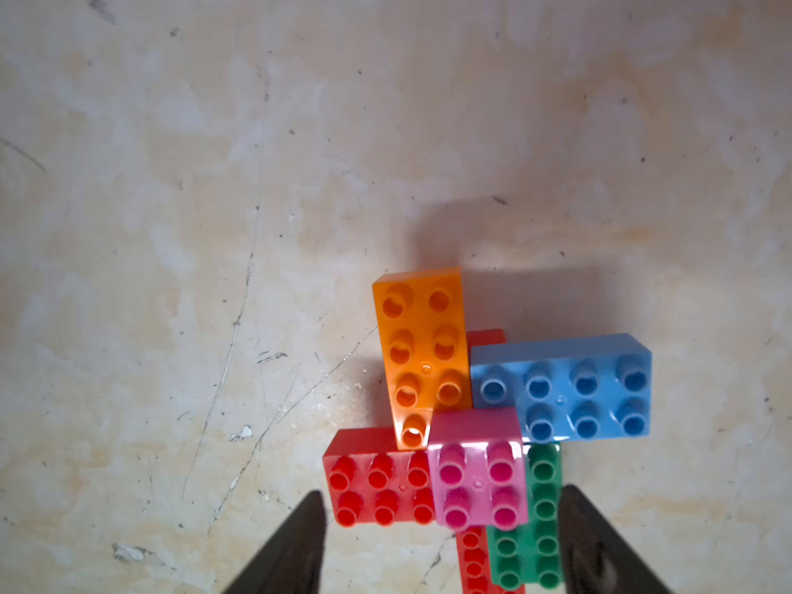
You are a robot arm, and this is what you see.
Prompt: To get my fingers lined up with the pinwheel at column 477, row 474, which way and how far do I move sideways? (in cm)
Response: 1.3 to the right

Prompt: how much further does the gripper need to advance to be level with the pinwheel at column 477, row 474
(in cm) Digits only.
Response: 2.2

